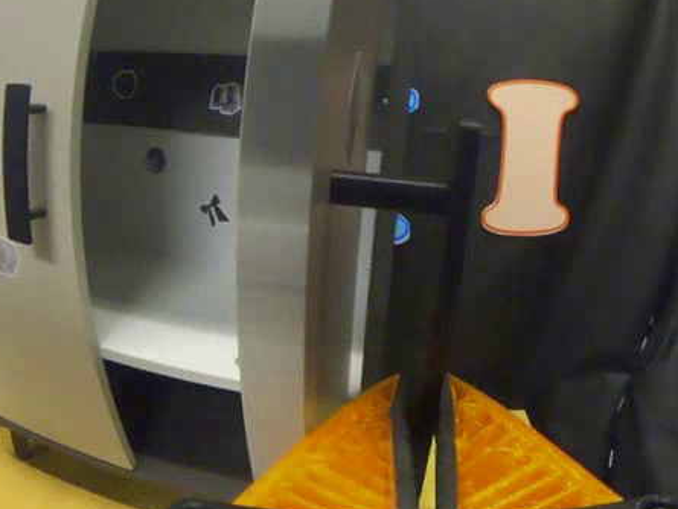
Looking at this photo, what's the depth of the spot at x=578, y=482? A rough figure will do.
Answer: Maybe 82 millimetres.
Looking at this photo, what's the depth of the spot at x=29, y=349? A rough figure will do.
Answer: Maybe 322 millimetres.
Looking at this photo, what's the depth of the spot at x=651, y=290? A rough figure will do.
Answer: Maybe 615 millimetres.
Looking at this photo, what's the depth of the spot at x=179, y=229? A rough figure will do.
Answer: Maybe 511 millimetres.
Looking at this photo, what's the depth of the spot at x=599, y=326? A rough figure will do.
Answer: Maybe 653 millimetres.
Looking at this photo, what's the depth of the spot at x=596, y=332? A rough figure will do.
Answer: Maybe 656 millimetres.
